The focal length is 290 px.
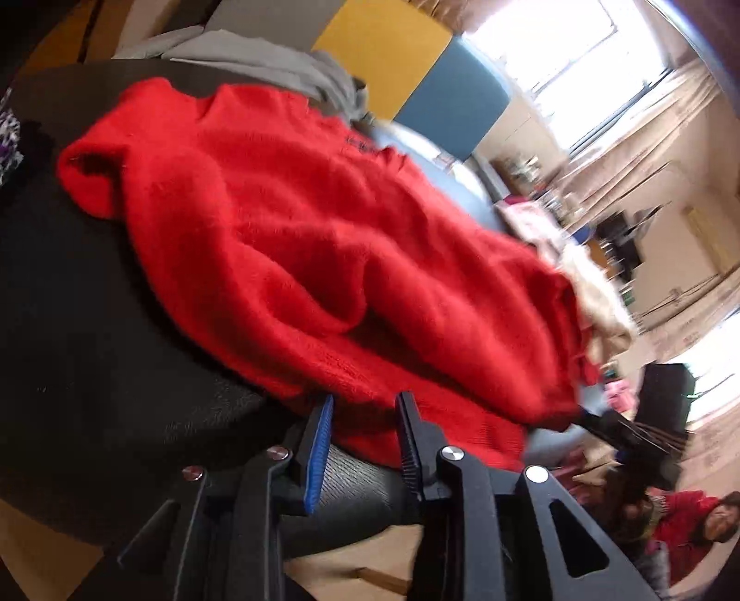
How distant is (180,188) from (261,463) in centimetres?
12.7

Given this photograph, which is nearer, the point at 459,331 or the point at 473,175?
the point at 459,331

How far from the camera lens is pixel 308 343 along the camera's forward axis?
0.13m

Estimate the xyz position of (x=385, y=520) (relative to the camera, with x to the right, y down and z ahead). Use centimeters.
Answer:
(1.3, 11.4, 13.4)

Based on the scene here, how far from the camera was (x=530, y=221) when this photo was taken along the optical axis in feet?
1.95

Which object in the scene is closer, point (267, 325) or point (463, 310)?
point (267, 325)

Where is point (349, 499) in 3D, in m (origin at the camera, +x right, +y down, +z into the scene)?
(-0.007, 0.095, 0.130)

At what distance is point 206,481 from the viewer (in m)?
0.06

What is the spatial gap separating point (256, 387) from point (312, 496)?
7.8cm

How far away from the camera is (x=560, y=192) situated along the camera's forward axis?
4.321 ft

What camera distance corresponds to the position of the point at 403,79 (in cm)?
69.1

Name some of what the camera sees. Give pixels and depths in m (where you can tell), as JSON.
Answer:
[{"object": "round black table", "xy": [92, 346]}, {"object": "fluffy red sweater", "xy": [323, 231], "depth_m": 0.135}, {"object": "grey garment", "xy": [277, 61]}]

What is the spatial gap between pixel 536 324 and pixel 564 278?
82mm

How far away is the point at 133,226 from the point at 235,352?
0.08 meters

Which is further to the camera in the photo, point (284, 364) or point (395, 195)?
point (395, 195)

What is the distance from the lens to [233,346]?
0.12 metres

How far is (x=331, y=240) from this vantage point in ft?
0.44

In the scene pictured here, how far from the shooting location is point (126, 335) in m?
0.10
